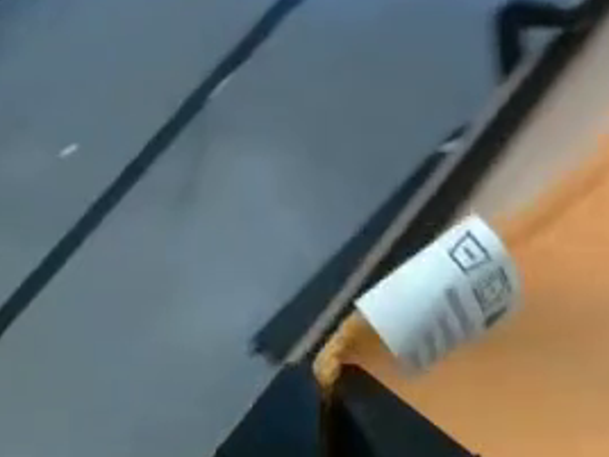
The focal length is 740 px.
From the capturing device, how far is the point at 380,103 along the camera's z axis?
1923 millimetres

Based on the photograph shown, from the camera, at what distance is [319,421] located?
0.084 m

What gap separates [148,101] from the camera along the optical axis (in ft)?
7.289

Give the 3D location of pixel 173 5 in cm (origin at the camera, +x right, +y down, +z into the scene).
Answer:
(-43.9, -73.7, 247.4)

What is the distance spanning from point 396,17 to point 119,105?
86.0 cm

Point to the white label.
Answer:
(444, 294)

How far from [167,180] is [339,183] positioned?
0.496 meters

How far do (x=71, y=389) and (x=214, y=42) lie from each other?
116.4cm

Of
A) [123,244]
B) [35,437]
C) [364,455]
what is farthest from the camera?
[123,244]

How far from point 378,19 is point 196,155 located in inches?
25.20

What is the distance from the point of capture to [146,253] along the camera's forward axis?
6.103ft

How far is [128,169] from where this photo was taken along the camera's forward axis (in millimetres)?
2073

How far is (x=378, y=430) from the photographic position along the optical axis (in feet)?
0.265

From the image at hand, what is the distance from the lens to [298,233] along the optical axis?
1.752 metres

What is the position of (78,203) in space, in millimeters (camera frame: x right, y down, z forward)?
(-640, -69, 2049)

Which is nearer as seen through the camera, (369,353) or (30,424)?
(369,353)

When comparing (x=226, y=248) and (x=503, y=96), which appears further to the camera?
(x=226, y=248)

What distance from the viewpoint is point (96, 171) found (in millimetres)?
2105
